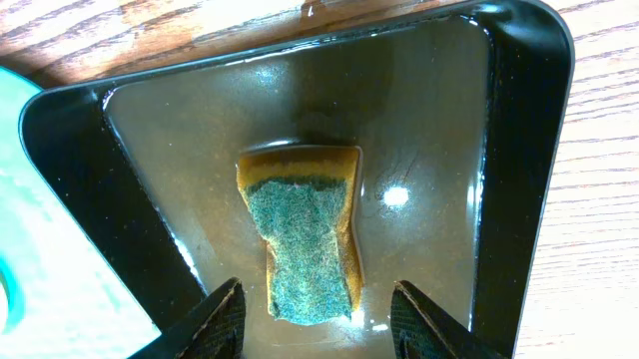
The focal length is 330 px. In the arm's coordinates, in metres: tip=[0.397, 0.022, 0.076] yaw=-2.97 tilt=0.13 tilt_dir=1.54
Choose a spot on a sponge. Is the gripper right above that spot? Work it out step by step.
Sponge: at (296, 179)
Going straight down, the gripper lands at: (320, 196)
Error right in the image ~ -0.010 m
Error up in the image ~ 0.006 m
Image right, in the arm's axes = (cos(yaw), sin(yaw)) = (cos(-2.97), sin(-2.97)) = (-0.985, -0.171)
Image up, in the arm's axes = (-sin(yaw), cos(yaw)) = (0.171, -0.985)
Move = error right * image right + error up * image up = -0.010 * (-0.985, -0.171) + 0.006 * (0.171, -0.985) = (0.011, -0.004) m
Goal = tip + move = (0.397, 0.022) + (0.011, -0.004) = (0.408, 0.018) m
Length of the move = sqrt(0.011**2 + (-0.004)**2) = 0.012 m
Lined up (within 0.02 m)? 0.012 < 0.02, so yes
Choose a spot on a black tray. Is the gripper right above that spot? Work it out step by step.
Black tray: at (74, 150)
Going straight down, the gripper lands at: (320, 196)
Error right in the image ~ -0.105 m
Error up in the image ~ 0.017 m
Image right, in the arm's axes = (cos(yaw), sin(yaw)) = (cos(-2.97), sin(-2.97)) = (-0.985, -0.171)
Image up, in the arm's axes = (-sin(yaw), cos(yaw)) = (0.171, -0.985)
Move = error right * image right + error up * image up = -0.105 * (-0.985, -0.171) + 0.017 * (0.171, -0.985) = (0.106, 0.001) m
Goal = tip + move = (0.397, 0.022) + (0.106, 0.001) = (0.503, 0.023) m
Length of the move = sqrt(0.106**2 + 0.001**2) = 0.106 m
Lined up (within 0.02 m)? 0.106 >= 0.02, so no
